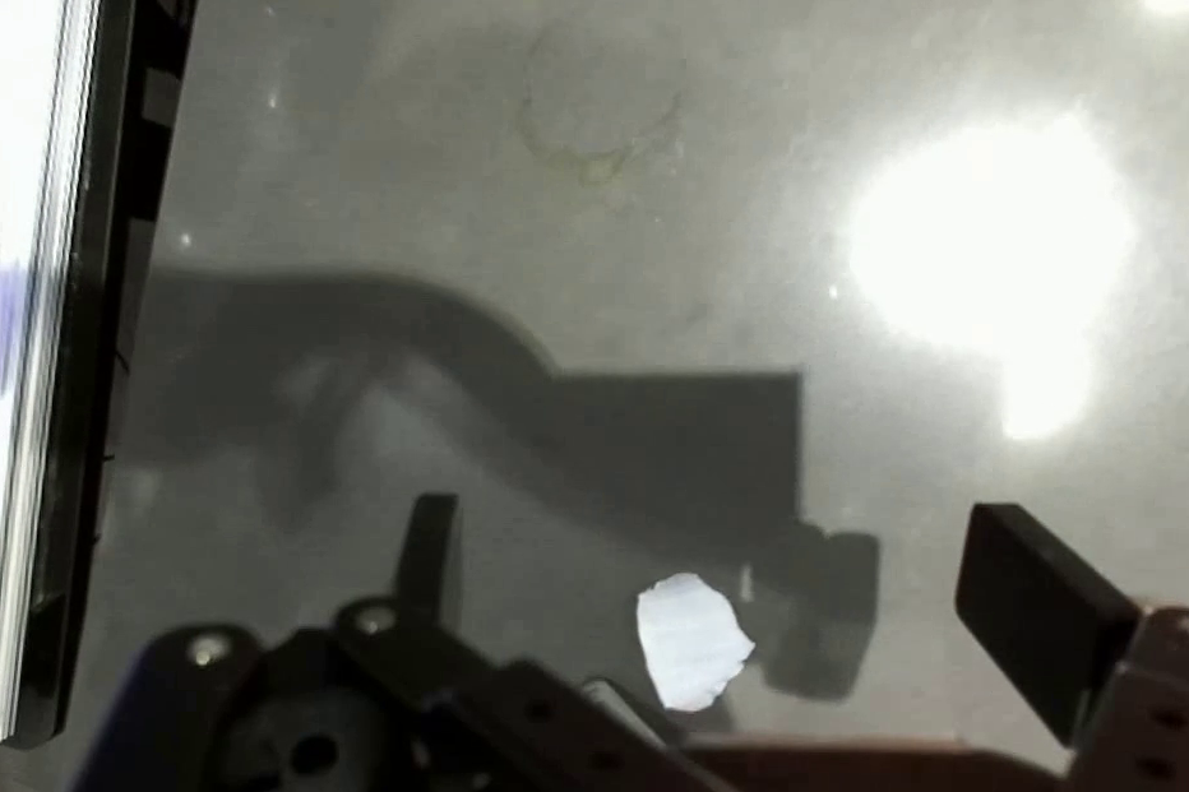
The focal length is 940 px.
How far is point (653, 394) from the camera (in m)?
0.299
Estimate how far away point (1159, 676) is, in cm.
9.9
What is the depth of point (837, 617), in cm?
29.5
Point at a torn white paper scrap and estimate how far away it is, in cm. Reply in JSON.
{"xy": [693, 643], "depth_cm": 30.6}
